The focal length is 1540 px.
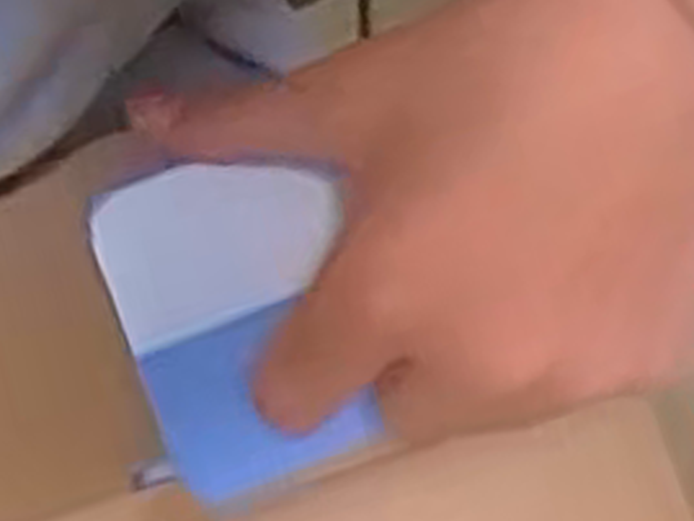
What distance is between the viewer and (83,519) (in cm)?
38.7

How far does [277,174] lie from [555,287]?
0.078m

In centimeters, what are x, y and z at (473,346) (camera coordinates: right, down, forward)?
(2.4, 1.7, 29.8)

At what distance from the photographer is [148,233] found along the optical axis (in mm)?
342

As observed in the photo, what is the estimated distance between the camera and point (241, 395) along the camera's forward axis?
0.357 metres

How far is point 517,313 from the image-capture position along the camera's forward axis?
295 millimetres

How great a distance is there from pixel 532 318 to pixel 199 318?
0.088m

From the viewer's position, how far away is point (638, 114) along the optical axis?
29.0 cm

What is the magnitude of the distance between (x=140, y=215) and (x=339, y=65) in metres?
0.057

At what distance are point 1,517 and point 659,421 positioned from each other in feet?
0.537

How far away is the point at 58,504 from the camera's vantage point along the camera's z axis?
0.387 meters

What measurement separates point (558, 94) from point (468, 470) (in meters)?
0.131

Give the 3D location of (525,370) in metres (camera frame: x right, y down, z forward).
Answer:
(0.035, 0.021, 0.300)

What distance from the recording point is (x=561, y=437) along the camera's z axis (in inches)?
15.33

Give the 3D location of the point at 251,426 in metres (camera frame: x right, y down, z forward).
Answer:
(-0.022, 0.038, 0.359)

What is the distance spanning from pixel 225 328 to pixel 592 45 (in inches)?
4.39

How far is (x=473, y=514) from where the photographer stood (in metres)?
0.390

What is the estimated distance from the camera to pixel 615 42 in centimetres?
29.0
